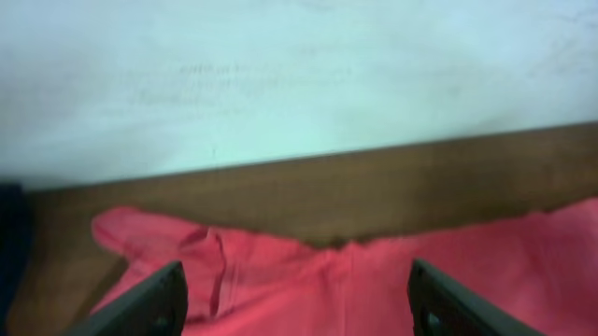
[request] To reach the dark blue garment at <15, 211> from the image centre, should the gripper move away from or towards the image's left edge?
A) away from
B) towards
[reply] B)
[request] Taking x to grow rightward, would the offset dx = x_object - x_centre for the dark blue garment at <15, 211> be positive or negative?
A) negative
B) positive
[reply] A)
